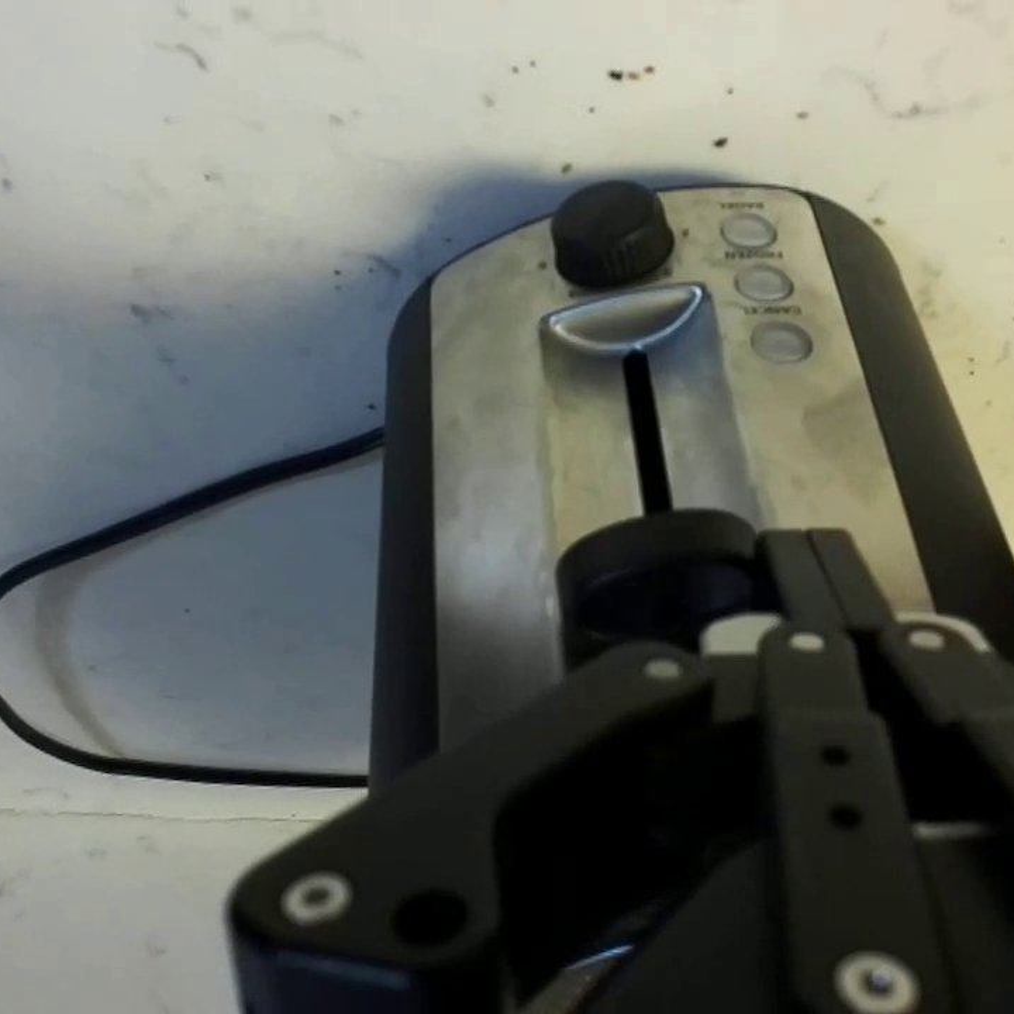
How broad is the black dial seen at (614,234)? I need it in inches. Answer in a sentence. The physical width of the black dial seen at (614,234) comes out to 1.1 in.
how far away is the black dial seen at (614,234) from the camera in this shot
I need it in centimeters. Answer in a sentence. The distance between the lens and the black dial seen at (614,234) is 23.5 cm.
